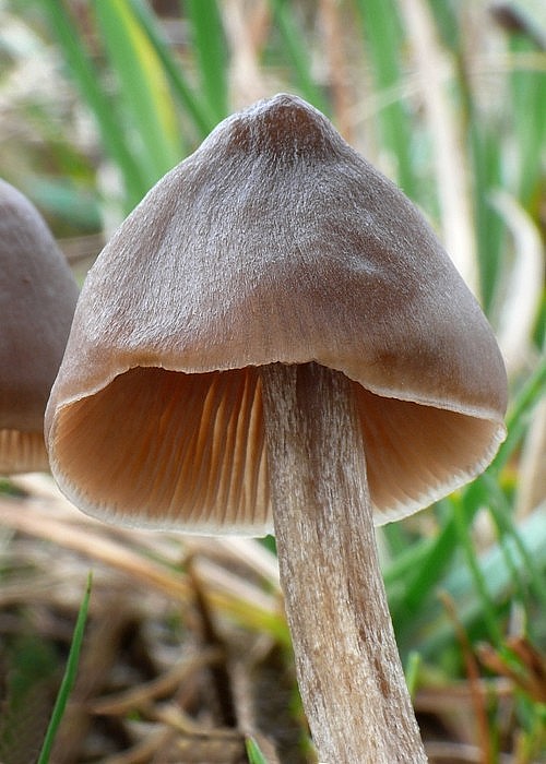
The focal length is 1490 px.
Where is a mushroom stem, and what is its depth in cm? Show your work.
Pixel: (333, 570)
Edge pixels: (297, 367), (369, 760)
Size in pixels = √((369 − 297)² + (760 − 367)²) = 400 px
Real size ≈ 2.1 cm
Distance from the camera = focal length × real size ÷ size in pixels = 1490 × 2.1 ÷ 400 = 7.8 cm
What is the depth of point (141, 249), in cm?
7.5
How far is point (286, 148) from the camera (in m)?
0.076
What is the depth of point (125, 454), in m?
0.093
